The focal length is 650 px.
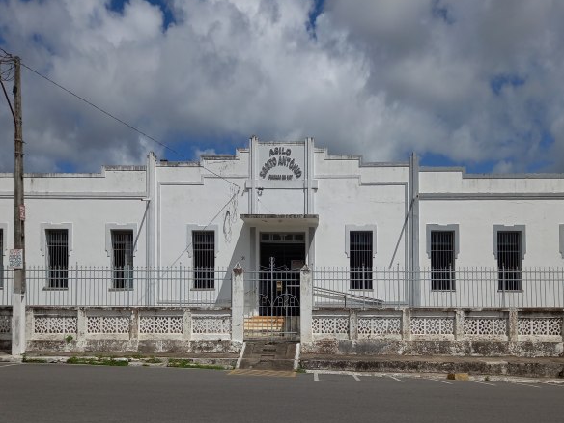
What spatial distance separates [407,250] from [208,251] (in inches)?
254

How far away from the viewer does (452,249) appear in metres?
20.6

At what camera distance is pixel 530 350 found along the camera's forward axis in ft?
52.2

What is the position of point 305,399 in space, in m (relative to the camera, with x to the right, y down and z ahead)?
(0.39, 3.09, 10.58)

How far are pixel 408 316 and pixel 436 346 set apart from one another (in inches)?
39.1

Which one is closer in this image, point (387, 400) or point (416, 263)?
point (387, 400)

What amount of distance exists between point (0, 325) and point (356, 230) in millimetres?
10756

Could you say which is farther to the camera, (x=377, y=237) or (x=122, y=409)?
(x=377, y=237)

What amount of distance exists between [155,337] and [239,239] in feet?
17.2

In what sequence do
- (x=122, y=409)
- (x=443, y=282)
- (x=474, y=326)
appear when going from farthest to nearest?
(x=443, y=282), (x=474, y=326), (x=122, y=409)

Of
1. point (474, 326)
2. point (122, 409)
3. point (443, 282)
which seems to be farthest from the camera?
point (443, 282)

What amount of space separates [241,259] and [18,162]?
742 cm

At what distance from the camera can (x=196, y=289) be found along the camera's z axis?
20.7 m

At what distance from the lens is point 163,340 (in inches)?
650

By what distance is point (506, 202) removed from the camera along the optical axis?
20.6 meters

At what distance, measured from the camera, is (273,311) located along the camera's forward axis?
1863cm

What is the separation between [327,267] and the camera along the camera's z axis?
20.6m

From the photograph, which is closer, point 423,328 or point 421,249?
point 423,328

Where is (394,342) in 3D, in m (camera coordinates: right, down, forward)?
(2.83, 3.29, 16.15)

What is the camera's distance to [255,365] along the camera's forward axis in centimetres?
1531

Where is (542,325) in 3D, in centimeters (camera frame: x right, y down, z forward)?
(656, 289, 1613)

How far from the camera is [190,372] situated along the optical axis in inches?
558

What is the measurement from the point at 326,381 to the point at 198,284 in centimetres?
859
